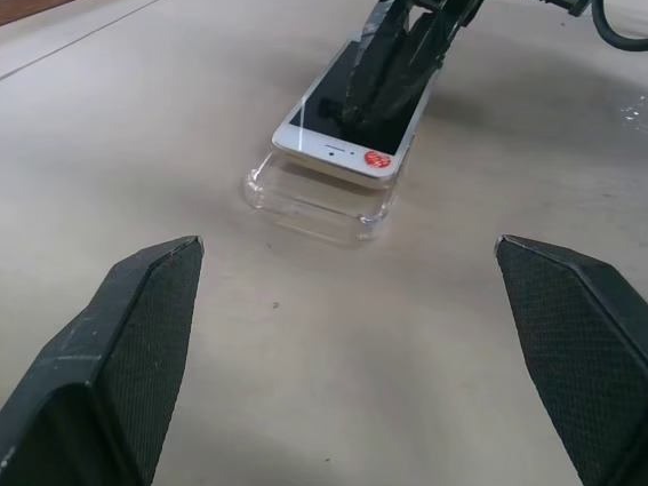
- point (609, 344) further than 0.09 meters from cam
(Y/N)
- N.
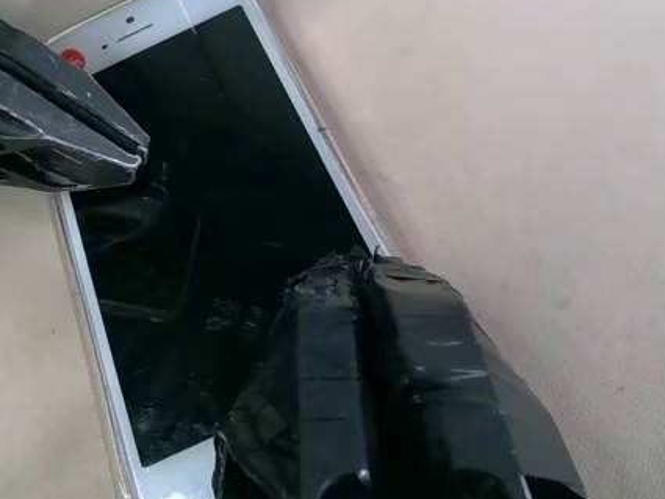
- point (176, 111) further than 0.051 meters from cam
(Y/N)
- Y.
